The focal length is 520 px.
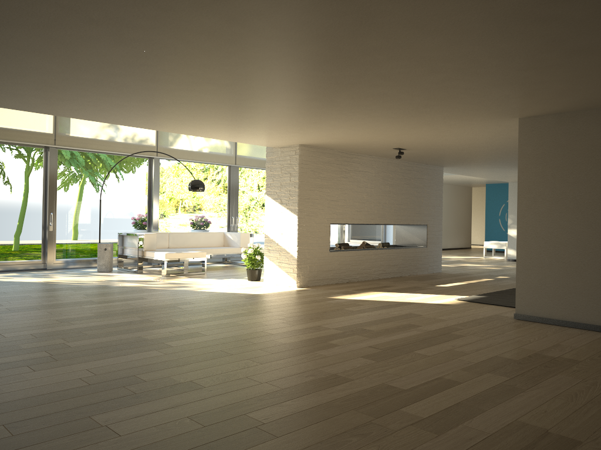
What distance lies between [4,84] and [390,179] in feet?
19.2

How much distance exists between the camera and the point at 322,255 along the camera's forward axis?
7.40 m

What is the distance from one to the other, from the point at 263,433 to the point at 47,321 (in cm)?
307

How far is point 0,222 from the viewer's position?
8351mm

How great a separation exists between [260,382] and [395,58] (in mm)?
2131

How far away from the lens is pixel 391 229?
15.3m

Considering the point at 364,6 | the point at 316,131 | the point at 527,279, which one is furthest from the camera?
the point at 316,131

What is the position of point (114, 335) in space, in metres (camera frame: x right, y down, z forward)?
(-1.44, 0.91, 4.05)

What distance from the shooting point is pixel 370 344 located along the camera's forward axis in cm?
391

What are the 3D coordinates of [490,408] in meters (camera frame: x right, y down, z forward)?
(0.95, 0.95, 2.60)

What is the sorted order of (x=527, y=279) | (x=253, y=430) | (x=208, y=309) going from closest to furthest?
(x=253, y=430) < (x=527, y=279) < (x=208, y=309)

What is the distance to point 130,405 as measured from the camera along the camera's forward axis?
100 inches

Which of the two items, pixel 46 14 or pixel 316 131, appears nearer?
pixel 46 14

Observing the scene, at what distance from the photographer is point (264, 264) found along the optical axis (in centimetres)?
753

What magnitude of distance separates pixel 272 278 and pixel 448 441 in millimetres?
5299

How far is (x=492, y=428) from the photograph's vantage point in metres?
2.34

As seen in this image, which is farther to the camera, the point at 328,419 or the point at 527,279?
the point at 527,279

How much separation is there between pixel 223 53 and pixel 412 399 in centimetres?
230

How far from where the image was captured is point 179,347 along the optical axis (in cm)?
371

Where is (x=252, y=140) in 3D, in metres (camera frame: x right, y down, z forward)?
(-0.63, -1.02, 6.79)

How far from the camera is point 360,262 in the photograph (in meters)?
8.00

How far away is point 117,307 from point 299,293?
2.24 meters

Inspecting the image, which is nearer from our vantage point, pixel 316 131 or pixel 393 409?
pixel 393 409
